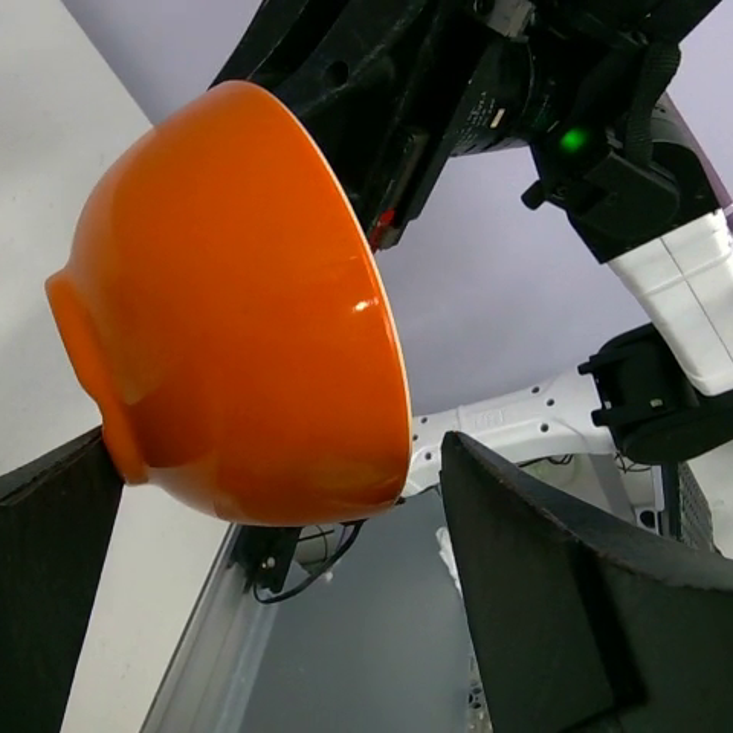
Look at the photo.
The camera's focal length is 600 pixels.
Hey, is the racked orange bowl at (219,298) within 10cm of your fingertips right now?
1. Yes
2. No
1
